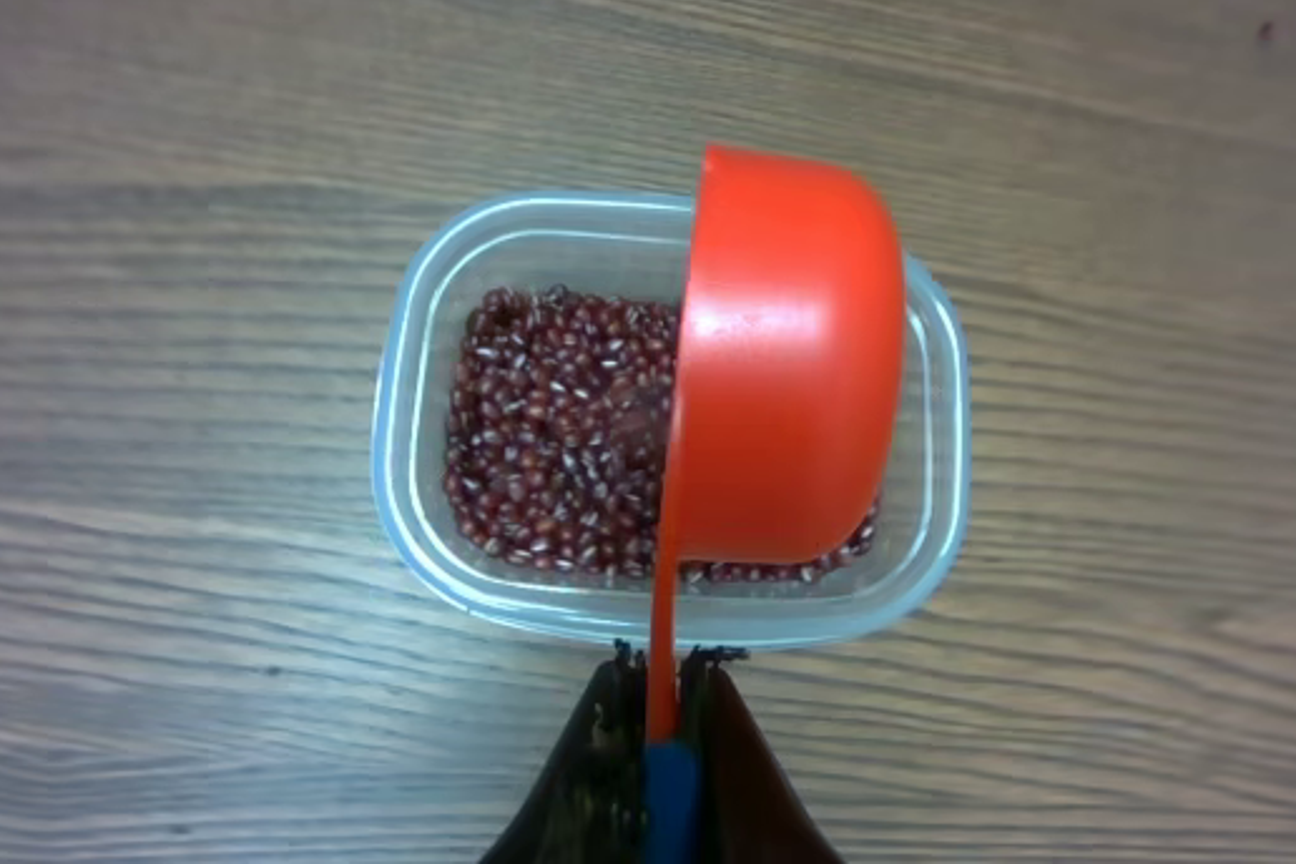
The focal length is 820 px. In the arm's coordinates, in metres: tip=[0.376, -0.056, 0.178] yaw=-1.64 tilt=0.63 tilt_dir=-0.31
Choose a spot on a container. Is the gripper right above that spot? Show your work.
Container: at (586, 239)
Going straight down, the gripper lands at: (606, 627)
Offset right in the picture ≈ -0.007 m
Offset up in the picture ≈ 0.105 m
Picture right, in the arm's axes = (cos(yaw), sin(yaw)) = (cos(-1.64), sin(-1.64)) = (-0.069, -0.998)
Picture up, in the arm's axes = (-sin(yaw), cos(yaw)) = (0.998, -0.069)
Move = offset right × picture right + offset up × picture up = -0.007 × (-0.069, -0.998) + 0.105 × (0.998, -0.069) = (0.105, 0.000) m
Target = tip + move = (0.376, -0.056) + (0.105, 0.000) = (0.481, -0.056) m
Length of the move = √(0.105² + 0.000²) = 0.105 m
Lined up (within 0.02 m)? 0.105 ≥ 0.02, so no
